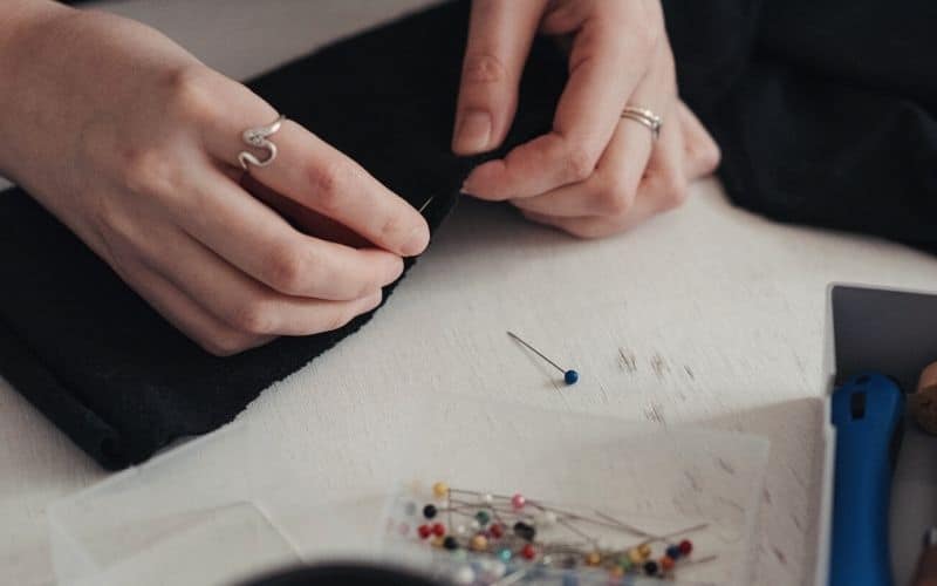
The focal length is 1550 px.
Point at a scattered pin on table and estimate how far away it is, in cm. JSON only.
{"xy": [566, 373], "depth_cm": 49.9}
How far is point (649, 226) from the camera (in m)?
0.574
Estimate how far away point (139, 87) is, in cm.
46.9
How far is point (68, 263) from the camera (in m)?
0.505
